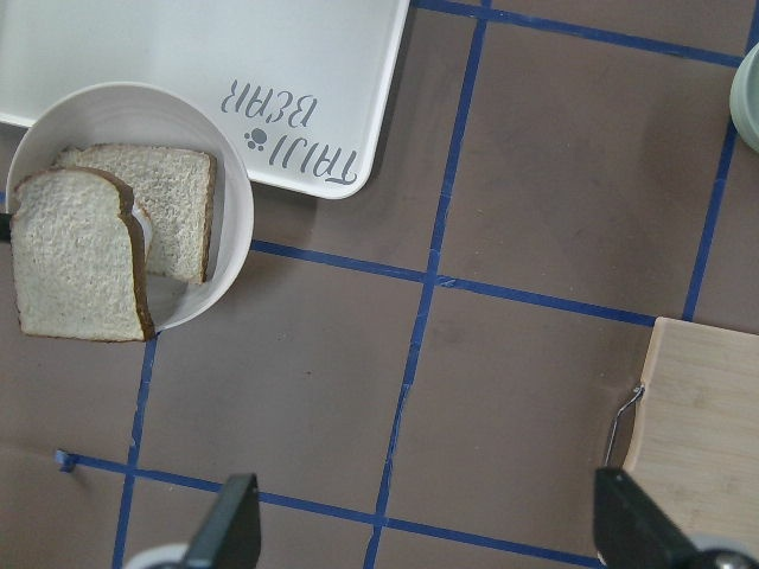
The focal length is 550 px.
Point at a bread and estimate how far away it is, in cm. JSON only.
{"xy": [77, 248], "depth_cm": 40.3}
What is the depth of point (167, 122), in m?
0.439
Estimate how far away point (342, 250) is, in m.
0.506
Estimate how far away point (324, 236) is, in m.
0.505
